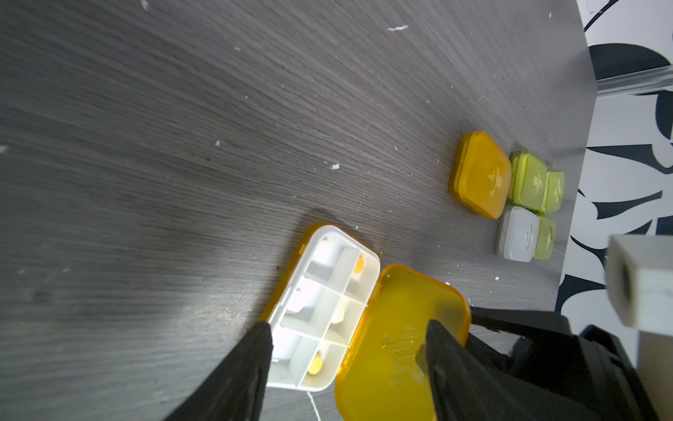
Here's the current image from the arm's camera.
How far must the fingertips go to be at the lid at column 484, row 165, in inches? ~9.1 inches
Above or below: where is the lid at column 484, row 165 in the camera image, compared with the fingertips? above
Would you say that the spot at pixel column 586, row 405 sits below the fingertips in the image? yes
